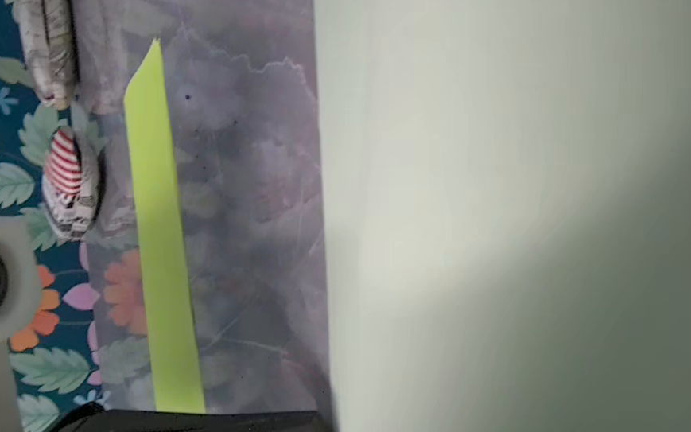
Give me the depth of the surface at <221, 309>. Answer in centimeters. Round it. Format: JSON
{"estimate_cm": 29}
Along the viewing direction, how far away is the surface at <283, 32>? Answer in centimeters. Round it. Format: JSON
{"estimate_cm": 21}
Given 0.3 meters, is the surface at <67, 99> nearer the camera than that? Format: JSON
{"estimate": false}
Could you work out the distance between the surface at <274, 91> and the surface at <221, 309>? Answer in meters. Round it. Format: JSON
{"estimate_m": 0.11}
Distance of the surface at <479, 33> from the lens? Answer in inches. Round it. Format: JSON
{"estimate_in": 3}
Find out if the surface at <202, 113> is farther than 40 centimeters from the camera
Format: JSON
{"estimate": false}
